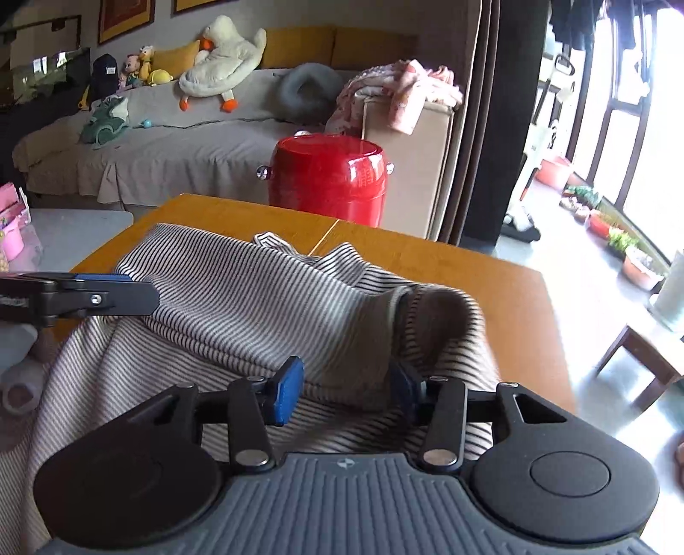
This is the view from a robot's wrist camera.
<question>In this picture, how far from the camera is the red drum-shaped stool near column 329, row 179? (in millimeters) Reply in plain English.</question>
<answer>Around 578 millimetres.</answer>
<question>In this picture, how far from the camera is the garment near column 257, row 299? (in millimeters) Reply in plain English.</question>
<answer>Around 228 millimetres.</answer>
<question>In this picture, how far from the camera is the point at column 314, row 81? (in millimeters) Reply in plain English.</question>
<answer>Around 1193 millimetres.</answer>
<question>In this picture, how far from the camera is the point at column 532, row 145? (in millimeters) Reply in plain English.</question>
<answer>Around 1340 millimetres.</answer>
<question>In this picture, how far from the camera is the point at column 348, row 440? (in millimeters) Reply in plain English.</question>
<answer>Around 154 millimetres.</answer>
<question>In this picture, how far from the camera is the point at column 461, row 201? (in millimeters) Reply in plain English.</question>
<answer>Around 1052 millimetres.</answer>
